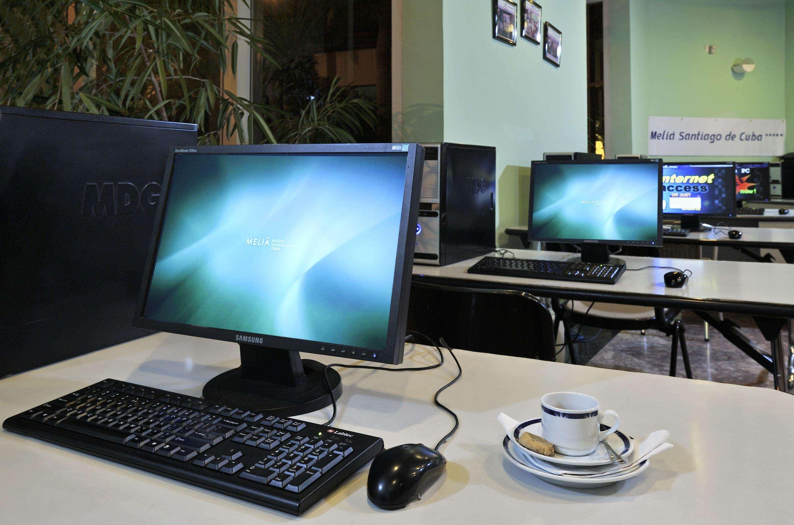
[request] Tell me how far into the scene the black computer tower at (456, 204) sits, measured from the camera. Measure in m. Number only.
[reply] 2.56
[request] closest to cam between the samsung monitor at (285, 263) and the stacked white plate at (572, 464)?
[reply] stacked white plate
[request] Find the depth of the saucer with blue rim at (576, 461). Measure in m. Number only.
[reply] 0.97
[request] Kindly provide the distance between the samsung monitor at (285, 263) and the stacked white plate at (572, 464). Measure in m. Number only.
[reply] 0.48
